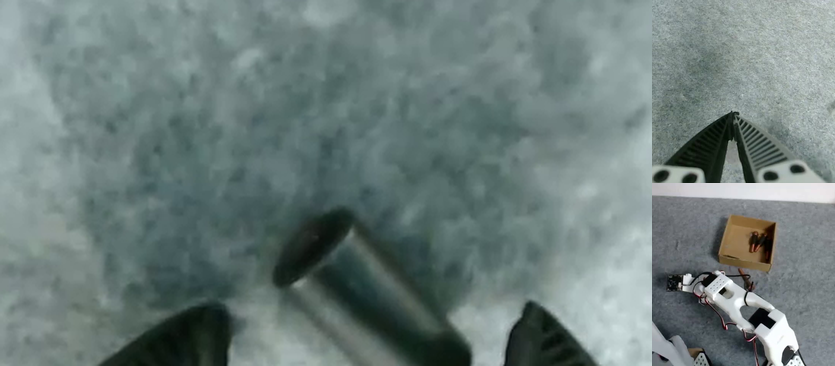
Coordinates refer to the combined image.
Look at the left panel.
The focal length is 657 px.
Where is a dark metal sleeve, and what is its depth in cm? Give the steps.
Pixel: (373, 331)
Edge pixels: (339, 347), (407, 279)
Span in the image = √((407 − 339)² + (347 − 279)²) = 96 px
Physical span ≈ 1.7 cm
Depth = focal length × physical span ÷ span in the image = 657 × 1.7 ÷ 96 = 11.6 cm
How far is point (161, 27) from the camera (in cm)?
10.6
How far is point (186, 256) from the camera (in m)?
0.12
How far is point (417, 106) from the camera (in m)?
0.12
